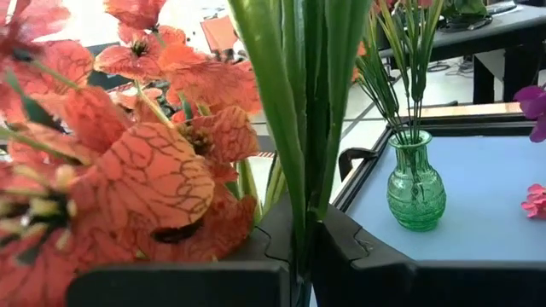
Guess how far point x=396, y=252 is from the lens.
(A) 6.2 centimeters (B) 13.4 centimeters
(A) 6.2 centimeters
Now find how far point x=505, y=124 is from point x=381, y=258.
(A) 29.6 centimeters (B) 64.1 centimeters
(B) 64.1 centimeters
What distance separates point x=426, y=123 from the camera?
(A) 18.1 centimeters (B) 64.0 centimeters (C) 34.0 centimeters (D) 120.3 centimeters
(B) 64.0 centimeters
For my depth test, please say which of point x=505, y=124 and point x=381, y=258 is the farther object.
(A) point x=505, y=124 (B) point x=381, y=258
(A) point x=505, y=124
